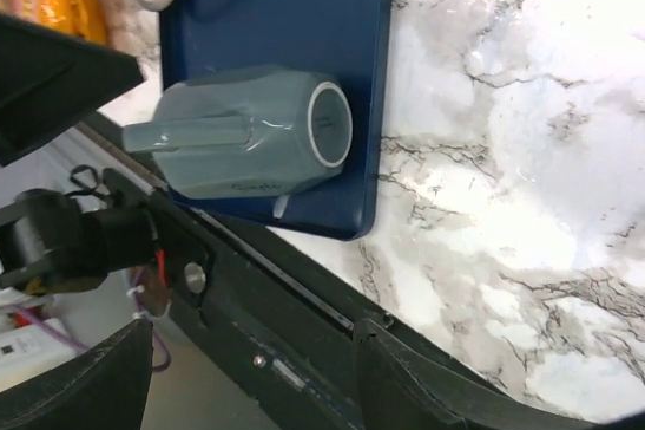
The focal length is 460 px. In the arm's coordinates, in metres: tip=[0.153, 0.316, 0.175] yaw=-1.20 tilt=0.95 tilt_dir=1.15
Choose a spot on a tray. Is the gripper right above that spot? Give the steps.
Tray: pixel (321, 27)
Spot straight below the gripper: (462, 249)
Gap right in the image ≈ -0.099 m
Gap up in the image ≈ 0.131 m
Image right, in the arm's axes = (cos(yaw), sin(yaw)) = (cos(-1.20), sin(-1.20)) = (0.362, -0.932)
Image up, in the arm's axes = (-sin(yaw), cos(yaw)) = (0.932, 0.362)
Move = gap right × image right + gap up × image up = -0.099 × (0.362, -0.932) + 0.131 × (0.932, 0.362) = (0.086, 0.140) m
New position = tip + move = (0.153, 0.316) + (0.086, 0.140) = (0.239, 0.456) m
Distance to move = √(0.086² + 0.140²) = 0.164 m
Lined up (within 0.02 m)? 0.164 ≥ 0.02, so no
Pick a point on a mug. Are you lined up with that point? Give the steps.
Mug: pixel (265, 130)
Spot straight below the gripper: (462, 249)
Gap right in the image ≈ -0.083 m
Gap up in the image ≈ 0.066 m
Image right, in the arm's axes = (cos(yaw), sin(yaw)) = (cos(-1.20), sin(-1.20)) = (0.362, -0.932)
Image up, in the arm's axes = (-sin(yaw), cos(yaw)) = (0.932, 0.362)
Move = gap right × image right + gap up × image up = -0.083 × (0.362, -0.932) + 0.066 × (0.932, 0.362) = (0.031, 0.101) m
New position = tip + move = (0.153, 0.316) + (0.031, 0.101) = (0.184, 0.417) m
Distance to move = √(0.031² + 0.101²) = 0.106 m
Lined up (within 0.02 m)? 0.106 ≥ 0.02, so no
